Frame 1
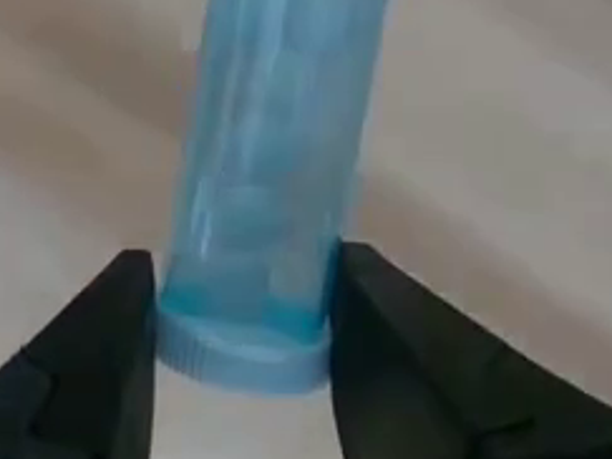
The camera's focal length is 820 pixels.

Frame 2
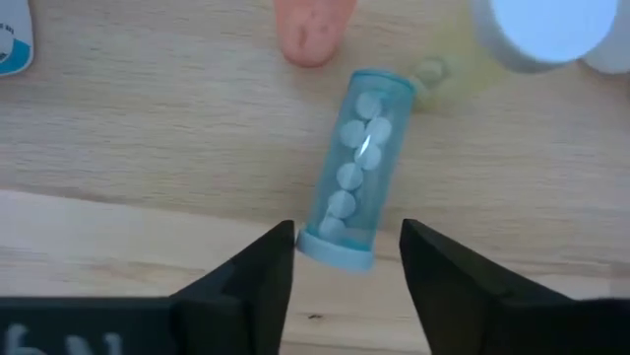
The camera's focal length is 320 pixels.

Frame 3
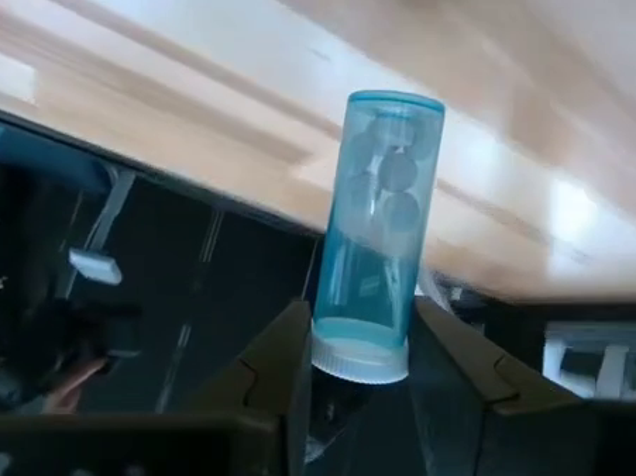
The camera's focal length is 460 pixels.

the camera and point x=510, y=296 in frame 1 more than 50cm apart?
No.
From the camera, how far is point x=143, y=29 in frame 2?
25.2cm.
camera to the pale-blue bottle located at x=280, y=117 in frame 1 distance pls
10.5cm.
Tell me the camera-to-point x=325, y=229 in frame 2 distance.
10.8cm.
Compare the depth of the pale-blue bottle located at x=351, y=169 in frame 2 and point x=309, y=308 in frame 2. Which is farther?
Point x=309, y=308 in frame 2.
